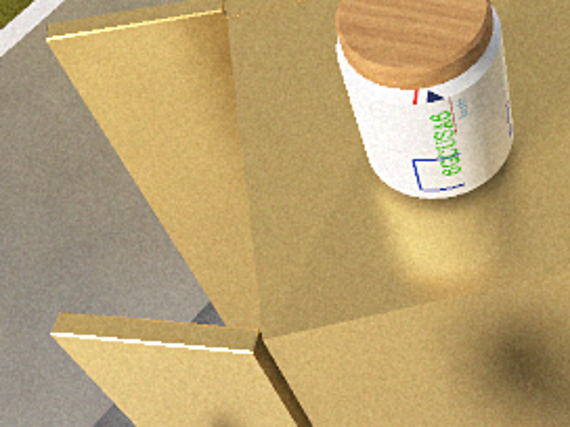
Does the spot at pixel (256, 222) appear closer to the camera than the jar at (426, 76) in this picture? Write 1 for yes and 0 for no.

0

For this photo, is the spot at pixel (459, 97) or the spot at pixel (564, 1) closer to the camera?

spot at pixel (459, 97)

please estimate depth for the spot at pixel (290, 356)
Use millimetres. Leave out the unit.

607

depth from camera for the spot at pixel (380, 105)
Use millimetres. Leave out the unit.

550

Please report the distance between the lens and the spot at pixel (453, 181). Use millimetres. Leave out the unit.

591

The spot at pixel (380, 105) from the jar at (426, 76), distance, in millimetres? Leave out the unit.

32

